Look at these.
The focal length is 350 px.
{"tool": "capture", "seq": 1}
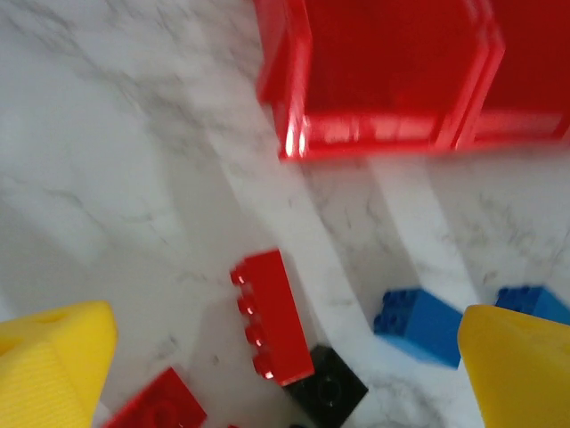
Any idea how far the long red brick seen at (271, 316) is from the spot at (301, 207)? 7.9cm
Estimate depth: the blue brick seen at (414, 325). 19.1cm
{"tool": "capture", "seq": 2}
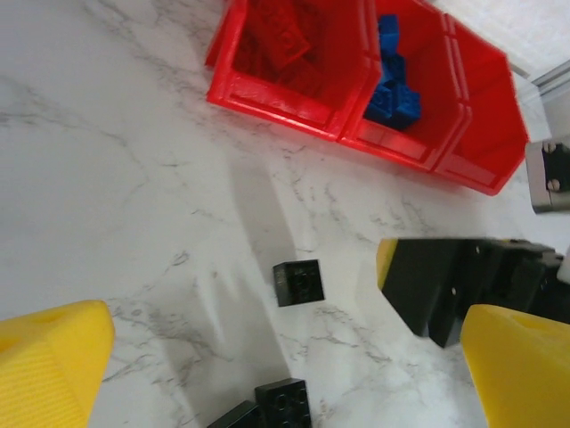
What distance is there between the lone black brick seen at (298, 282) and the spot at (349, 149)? 16.6cm
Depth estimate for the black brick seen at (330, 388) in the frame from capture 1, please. 17.8cm
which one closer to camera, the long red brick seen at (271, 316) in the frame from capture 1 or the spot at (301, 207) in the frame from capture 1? The long red brick seen at (271, 316) in the frame from capture 1
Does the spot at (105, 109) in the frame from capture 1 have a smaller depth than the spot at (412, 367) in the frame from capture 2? Yes
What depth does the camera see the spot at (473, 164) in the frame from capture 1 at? 27.8cm
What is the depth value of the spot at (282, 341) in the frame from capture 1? 16.8cm
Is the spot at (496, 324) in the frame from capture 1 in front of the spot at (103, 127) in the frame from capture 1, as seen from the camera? Yes
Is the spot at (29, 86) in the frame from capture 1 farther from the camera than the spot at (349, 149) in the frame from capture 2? No
